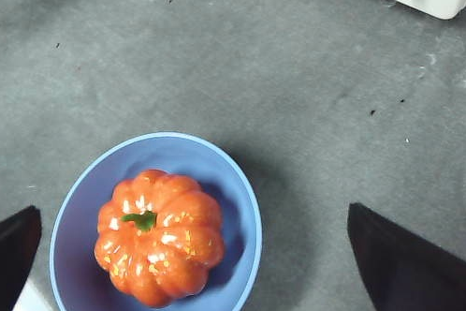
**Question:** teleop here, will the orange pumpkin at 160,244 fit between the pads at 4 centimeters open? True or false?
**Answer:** false

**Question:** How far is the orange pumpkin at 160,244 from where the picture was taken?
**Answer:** 24.8 centimeters

